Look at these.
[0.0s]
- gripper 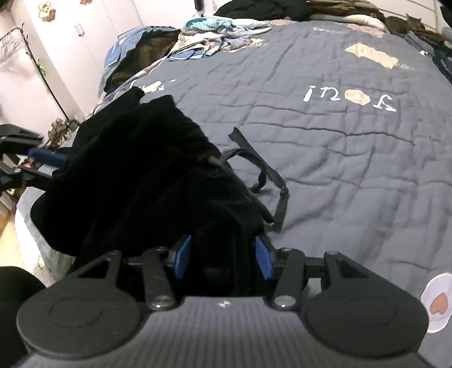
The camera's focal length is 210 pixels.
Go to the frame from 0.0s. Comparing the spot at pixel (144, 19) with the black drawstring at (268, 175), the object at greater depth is the spot at pixel (144, 19).
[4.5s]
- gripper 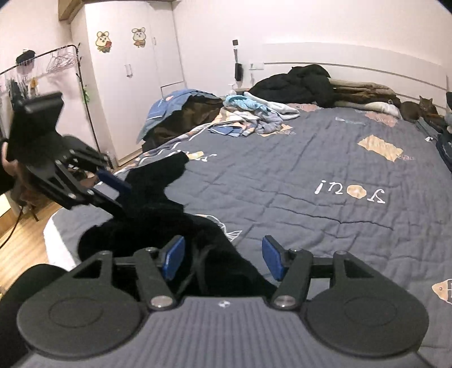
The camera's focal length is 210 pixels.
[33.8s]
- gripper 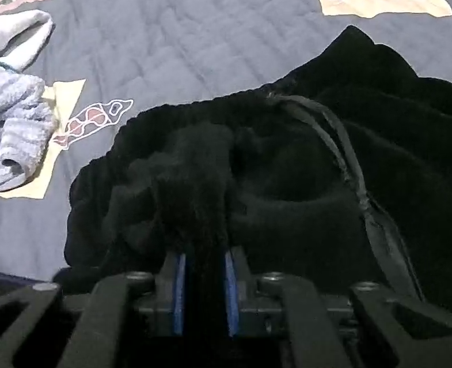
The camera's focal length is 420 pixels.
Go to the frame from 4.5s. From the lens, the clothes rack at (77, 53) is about 1.42 m away.
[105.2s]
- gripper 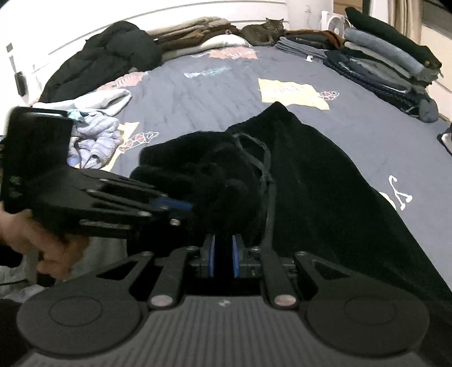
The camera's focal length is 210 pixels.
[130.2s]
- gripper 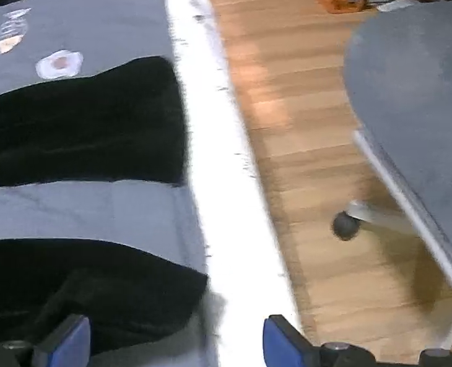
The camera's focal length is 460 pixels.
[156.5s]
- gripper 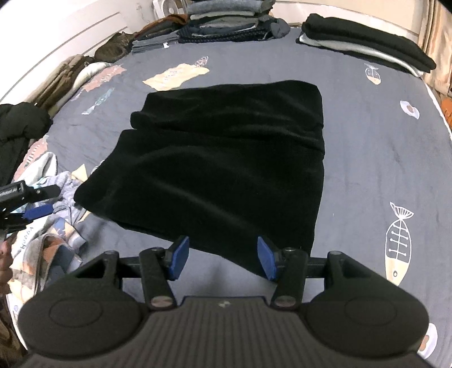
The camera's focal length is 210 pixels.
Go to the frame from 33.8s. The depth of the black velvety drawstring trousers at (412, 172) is 0.28 m.
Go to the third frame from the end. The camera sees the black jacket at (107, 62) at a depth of 0.74 m.
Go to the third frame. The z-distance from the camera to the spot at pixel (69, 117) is 0.45 m.
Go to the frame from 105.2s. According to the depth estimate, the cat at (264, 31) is 1.02 m from the camera.
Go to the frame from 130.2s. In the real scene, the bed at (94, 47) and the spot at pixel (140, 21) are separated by 0.09 m, point to point.
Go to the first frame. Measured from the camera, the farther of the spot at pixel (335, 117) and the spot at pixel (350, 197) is the spot at pixel (335, 117).
